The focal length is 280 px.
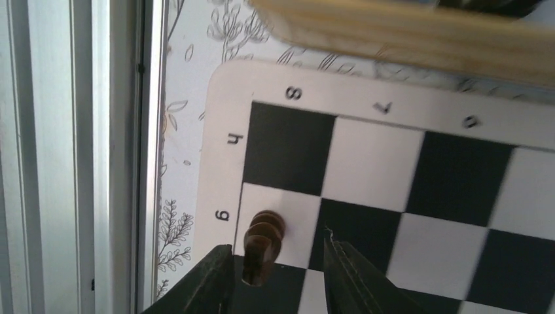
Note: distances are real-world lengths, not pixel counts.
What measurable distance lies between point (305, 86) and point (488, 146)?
80 mm

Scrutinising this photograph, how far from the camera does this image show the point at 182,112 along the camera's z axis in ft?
0.421

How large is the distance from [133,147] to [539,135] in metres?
0.180

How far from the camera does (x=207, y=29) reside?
120mm

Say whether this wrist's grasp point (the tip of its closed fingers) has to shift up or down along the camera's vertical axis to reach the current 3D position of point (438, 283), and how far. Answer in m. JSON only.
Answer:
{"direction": "down", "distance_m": 0.024}

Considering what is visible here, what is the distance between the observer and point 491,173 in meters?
0.117

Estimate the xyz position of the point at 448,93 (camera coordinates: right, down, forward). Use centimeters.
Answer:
(6.9, -2.7, 11.3)

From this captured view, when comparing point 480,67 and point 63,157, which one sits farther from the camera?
point 63,157

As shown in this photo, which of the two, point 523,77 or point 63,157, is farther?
point 63,157

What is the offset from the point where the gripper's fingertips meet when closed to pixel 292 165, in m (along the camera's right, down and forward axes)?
(0.004, -0.031, 0.031)

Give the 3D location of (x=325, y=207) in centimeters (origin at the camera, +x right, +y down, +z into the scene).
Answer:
(2.1, 2.2, 12.8)

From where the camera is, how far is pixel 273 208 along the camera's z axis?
0.131 metres

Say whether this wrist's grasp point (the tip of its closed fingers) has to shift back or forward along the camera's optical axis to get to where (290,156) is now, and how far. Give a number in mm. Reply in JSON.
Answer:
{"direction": "forward", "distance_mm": 30}

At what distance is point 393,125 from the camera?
11.8 cm

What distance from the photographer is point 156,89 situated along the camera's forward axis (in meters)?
0.129

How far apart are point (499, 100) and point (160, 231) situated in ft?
0.535

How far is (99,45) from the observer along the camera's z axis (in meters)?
0.123

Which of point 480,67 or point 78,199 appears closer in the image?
point 480,67

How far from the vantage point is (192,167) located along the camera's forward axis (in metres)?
0.133

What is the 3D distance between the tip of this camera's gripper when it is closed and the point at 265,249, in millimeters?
8

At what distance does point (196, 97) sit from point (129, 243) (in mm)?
86

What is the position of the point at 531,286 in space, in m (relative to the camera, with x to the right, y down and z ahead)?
(0.113, 0.057, 0.125)

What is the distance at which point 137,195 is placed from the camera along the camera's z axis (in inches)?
5.68

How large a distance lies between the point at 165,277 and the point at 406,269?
0.397ft

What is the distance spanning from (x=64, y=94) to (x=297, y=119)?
0.358 ft
